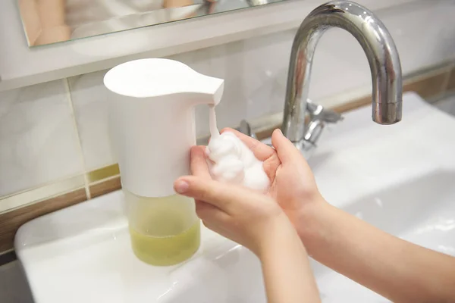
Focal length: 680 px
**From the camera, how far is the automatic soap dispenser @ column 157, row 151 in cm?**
roughly 60.4 cm

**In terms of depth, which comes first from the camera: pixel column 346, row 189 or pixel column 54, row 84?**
pixel column 54, row 84

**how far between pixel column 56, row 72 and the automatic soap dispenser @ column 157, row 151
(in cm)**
roughly 13.0 cm

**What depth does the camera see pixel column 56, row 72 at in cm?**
roughly 64.0 cm

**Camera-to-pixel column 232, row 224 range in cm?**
roughly 58.3 cm

